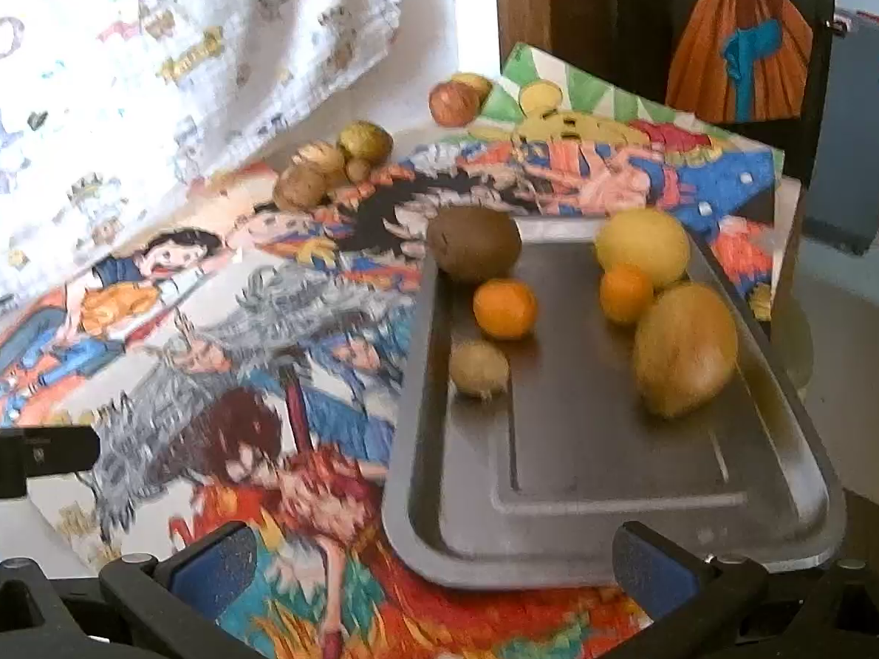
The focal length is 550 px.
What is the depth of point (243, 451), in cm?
25.6
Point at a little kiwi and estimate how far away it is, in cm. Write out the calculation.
Position in the image: (479, 369)
Opposite edges: (479, 338), (479, 399)
Apparent size = 399 - 338 = 61 px
True size ≈ 3.0 cm
Distance from the camera = focal length * true size / apparent size = 550 * 3.0 / 61 = 27.0 cm
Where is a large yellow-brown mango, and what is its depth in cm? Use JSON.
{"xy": [686, 349], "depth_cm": 23.8}
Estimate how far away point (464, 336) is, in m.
0.32
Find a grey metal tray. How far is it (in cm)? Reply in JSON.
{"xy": [611, 490], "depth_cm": 23.1}
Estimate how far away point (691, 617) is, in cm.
6.7
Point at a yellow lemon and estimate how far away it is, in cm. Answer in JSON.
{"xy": [642, 245], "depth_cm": 31.3}
